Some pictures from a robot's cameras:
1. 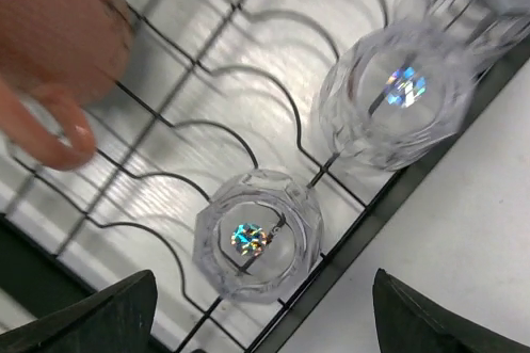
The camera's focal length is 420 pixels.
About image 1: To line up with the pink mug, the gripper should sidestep left.
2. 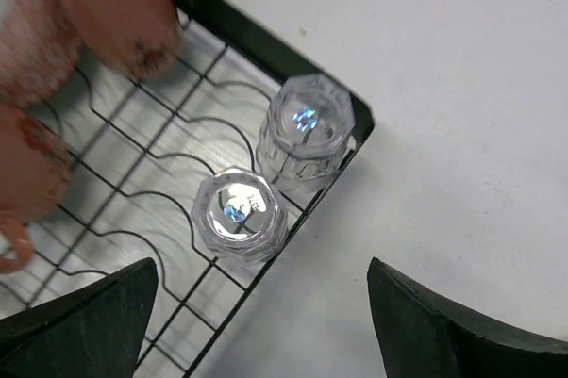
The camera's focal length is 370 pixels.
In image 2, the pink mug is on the left.
